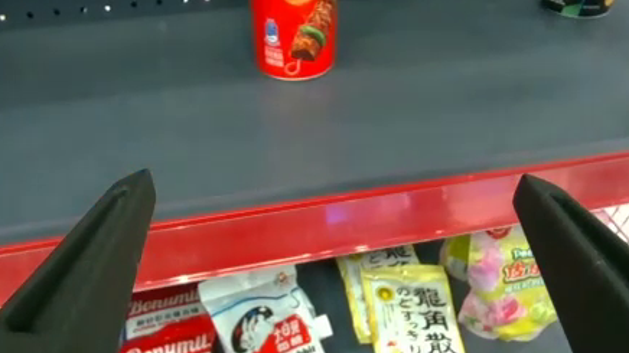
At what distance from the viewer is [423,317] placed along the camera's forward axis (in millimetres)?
670

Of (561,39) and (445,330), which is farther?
(445,330)

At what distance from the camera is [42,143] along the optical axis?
1.082 feet

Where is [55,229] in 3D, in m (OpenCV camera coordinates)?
(-0.148, 0.031, 0.264)

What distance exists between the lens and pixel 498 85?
0.39 metres

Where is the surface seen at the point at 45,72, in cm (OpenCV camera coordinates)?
(-23.4, -9.0, 41.1)

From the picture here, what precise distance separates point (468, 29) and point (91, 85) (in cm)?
35.1

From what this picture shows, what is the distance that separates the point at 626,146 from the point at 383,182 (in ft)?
0.57

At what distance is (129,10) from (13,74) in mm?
136

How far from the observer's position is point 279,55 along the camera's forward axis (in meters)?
0.38

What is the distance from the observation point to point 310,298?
71.8 cm

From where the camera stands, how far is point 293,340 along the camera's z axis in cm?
62.2

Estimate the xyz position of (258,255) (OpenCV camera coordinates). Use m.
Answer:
(-0.034, 0.048, 0.284)

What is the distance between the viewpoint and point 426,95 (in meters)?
0.38

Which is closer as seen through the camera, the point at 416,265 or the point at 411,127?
the point at 411,127

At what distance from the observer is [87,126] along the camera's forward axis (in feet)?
1.13

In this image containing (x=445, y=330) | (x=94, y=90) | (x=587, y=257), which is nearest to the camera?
(x=587, y=257)

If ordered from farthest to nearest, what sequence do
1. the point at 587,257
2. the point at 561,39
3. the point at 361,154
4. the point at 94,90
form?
the point at 561,39
the point at 94,90
the point at 361,154
the point at 587,257

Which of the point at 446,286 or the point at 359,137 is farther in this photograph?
the point at 446,286

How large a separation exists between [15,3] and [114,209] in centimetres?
46.8

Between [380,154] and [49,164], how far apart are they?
22.0 cm

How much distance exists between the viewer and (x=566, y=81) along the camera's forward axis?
15.52 inches

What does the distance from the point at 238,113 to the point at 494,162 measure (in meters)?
0.18
